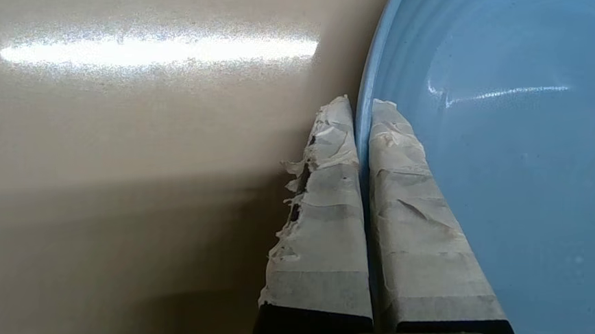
range to the surface at (570, 326) (mm): 163
direct distance the surface at (71, 218)–the surface at (421, 289) (mm): 91
farther from lens, the surface at (307, 218) or the surface at (242, 90): surface at (242, 90)
the surface at (71, 218) camera distance (mm): 121
deeper object, the surface at (421, 289) vs the surface at (171, 86): surface at (171, 86)
camera-to-surface at (179, 289) distance (mm): 131
